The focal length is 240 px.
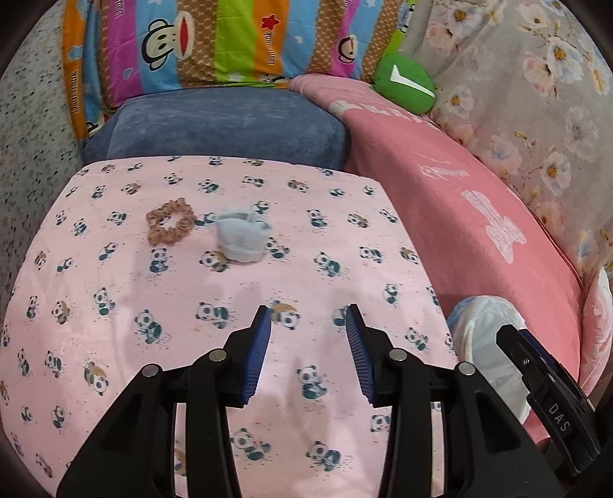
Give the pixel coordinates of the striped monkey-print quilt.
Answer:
[214, 38]

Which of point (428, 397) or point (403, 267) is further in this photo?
point (403, 267)

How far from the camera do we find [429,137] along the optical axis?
731 mm

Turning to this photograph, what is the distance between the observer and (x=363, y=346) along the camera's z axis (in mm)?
87

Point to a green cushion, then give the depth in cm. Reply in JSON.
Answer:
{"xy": [405, 84], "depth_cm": 89.8}

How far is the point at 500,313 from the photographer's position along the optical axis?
337mm

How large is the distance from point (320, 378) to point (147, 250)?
0.252 metres

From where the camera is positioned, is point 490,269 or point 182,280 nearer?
point 182,280

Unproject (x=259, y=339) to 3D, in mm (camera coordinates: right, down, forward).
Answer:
(-20, 39, 94)

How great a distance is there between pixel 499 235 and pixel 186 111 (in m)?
0.878

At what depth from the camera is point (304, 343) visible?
23.3 centimetres

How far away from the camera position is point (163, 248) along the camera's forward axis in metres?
0.254

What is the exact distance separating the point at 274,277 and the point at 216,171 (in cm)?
22.6

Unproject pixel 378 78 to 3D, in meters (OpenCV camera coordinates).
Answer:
(0.365, -0.875, 0.942)

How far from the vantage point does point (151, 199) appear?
0.984 feet

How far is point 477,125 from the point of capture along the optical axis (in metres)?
0.793

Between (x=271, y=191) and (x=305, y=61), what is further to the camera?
(x=305, y=61)

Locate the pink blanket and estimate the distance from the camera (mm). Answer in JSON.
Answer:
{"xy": [451, 199], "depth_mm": 456}

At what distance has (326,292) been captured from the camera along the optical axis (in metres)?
0.280

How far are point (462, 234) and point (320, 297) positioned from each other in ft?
1.206
